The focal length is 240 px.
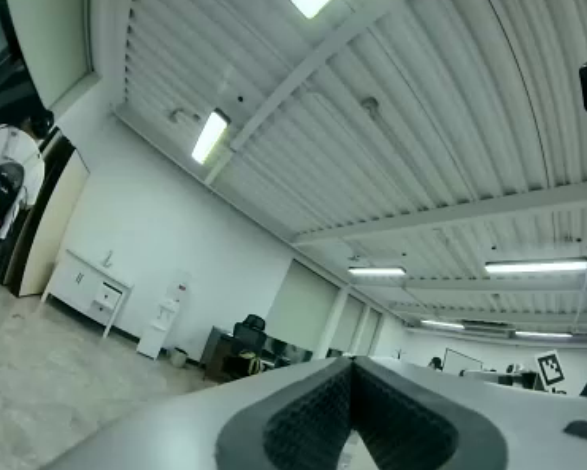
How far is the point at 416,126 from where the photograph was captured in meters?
1.72

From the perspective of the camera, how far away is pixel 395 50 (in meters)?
1.31

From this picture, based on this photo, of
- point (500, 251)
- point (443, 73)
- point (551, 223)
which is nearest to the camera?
point (443, 73)

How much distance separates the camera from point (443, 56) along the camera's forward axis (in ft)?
3.81

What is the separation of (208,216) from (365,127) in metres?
3.23

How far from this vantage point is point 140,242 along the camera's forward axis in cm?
371.8

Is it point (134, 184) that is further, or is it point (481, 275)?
point (134, 184)

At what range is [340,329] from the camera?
219.37 inches

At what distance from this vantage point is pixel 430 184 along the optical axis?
217.1cm

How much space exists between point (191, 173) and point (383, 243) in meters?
3.42

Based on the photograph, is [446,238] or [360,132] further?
[446,238]

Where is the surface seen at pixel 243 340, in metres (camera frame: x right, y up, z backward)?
(-0.771, -1.527, -3.408)

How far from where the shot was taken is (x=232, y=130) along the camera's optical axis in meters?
2.95

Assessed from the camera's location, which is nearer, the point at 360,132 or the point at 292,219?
the point at 360,132

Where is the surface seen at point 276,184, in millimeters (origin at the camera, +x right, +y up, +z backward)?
(-260, 749, -3636)

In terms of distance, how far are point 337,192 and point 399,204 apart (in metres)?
0.83

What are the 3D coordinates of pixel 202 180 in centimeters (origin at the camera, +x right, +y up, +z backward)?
(-157.7, 92.9, -412.7)

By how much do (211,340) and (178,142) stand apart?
3.26 metres

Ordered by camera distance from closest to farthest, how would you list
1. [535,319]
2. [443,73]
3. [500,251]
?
[443,73], [500,251], [535,319]

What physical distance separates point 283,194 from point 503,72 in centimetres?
318.6

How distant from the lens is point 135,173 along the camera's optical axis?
3755 millimetres

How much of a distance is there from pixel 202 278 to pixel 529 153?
15.383 ft

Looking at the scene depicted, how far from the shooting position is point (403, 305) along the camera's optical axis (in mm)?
5292
